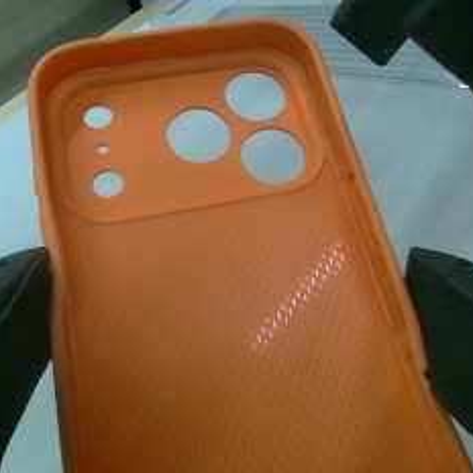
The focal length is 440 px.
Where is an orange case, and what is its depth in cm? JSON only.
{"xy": [235, 341], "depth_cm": 9.1}
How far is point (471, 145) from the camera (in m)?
0.204
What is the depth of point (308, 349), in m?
0.090
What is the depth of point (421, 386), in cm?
8.4
